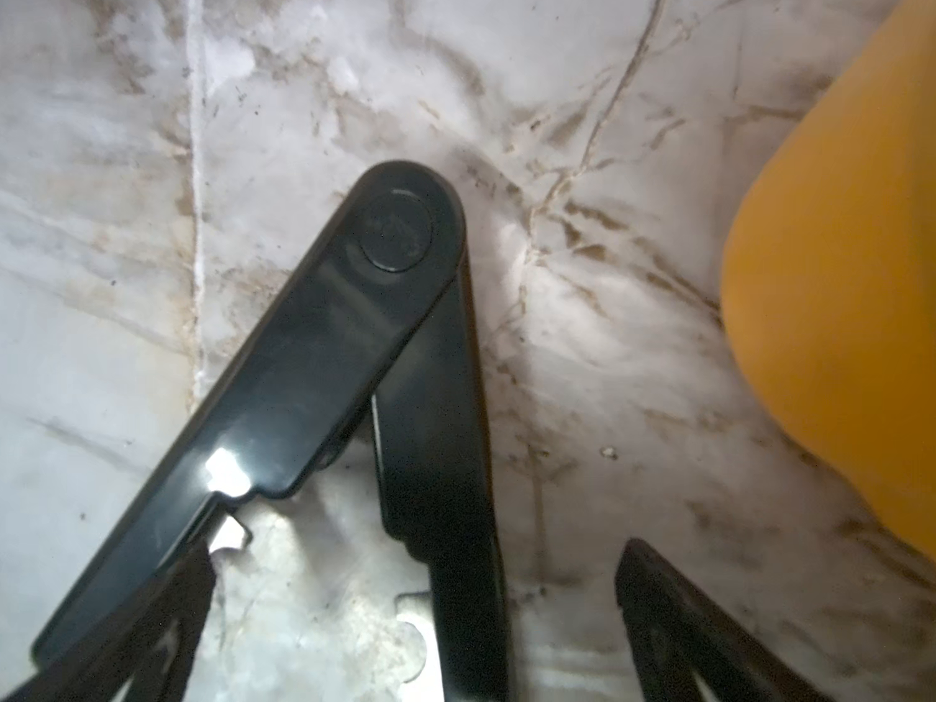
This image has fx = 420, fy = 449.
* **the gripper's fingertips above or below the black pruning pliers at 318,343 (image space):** below
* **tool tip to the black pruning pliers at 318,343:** 2 inches
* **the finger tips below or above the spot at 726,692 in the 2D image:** above
